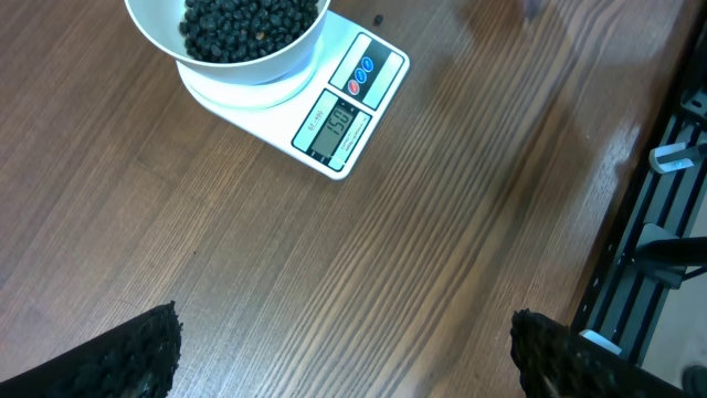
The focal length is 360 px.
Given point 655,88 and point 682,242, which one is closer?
point 682,242

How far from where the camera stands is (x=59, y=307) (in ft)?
1.074

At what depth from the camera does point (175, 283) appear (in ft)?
1.102

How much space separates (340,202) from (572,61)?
304 millimetres

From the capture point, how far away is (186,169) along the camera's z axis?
0.355 m

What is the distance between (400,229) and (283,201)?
11.9cm

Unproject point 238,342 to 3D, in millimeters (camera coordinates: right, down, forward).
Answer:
(-108, 131, 329)

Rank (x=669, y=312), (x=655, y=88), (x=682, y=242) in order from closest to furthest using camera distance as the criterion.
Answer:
1. (x=682, y=242)
2. (x=669, y=312)
3. (x=655, y=88)

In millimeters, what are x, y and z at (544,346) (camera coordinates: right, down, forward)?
(45, 35, 85)

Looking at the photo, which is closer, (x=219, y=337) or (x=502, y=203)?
(x=219, y=337)

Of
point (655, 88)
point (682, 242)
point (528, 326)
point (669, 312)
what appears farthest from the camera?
point (655, 88)

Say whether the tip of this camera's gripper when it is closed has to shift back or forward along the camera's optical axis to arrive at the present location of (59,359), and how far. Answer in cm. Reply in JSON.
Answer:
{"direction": "back", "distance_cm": 3.1}

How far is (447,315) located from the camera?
13.50 inches

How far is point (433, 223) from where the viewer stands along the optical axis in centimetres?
35.7

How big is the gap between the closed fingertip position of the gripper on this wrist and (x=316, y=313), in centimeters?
25.5

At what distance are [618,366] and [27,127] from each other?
48.6cm

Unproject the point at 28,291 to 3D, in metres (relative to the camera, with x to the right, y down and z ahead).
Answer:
(-0.303, 0.085, 0.329)

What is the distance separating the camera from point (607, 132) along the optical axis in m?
0.384

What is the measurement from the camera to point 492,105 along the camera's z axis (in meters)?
0.382

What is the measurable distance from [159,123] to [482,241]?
346 millimetres

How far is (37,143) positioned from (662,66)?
26.42 inches

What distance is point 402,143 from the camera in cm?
37.0

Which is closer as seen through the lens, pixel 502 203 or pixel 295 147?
pixel 295 147

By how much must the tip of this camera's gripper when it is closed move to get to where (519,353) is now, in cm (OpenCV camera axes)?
(4.7, 0.9, 0.4)

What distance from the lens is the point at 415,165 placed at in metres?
0.367

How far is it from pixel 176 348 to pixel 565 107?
0.424 m

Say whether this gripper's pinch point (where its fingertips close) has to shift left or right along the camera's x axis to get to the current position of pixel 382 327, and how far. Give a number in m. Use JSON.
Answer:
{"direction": "right", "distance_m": 0.027}
